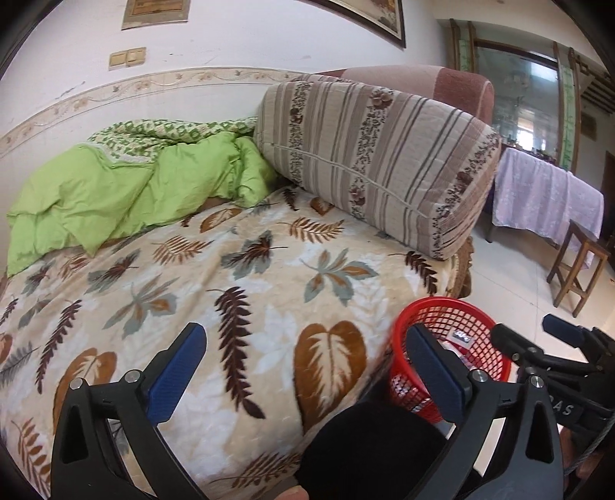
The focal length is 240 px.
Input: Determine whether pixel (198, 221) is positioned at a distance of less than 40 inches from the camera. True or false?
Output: True.
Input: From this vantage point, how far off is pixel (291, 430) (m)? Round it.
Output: ~0.22 meters.
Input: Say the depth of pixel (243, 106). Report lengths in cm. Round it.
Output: ~99 centimeters.
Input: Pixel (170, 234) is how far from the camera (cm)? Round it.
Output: ~58 centimeters.
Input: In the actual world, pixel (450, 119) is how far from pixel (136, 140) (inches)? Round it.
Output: ~38 inches.
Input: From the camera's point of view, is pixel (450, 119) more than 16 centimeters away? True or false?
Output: True.
